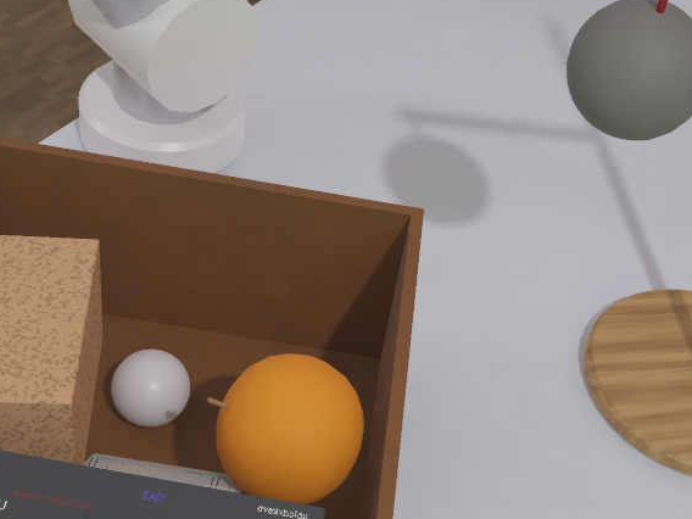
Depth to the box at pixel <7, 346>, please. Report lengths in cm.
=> 52.2 centimeters
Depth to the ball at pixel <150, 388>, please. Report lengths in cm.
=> 63.6 centimeters
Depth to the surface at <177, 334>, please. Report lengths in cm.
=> 71.5 centimeters
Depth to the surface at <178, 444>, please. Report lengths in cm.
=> 65.8 centimeters
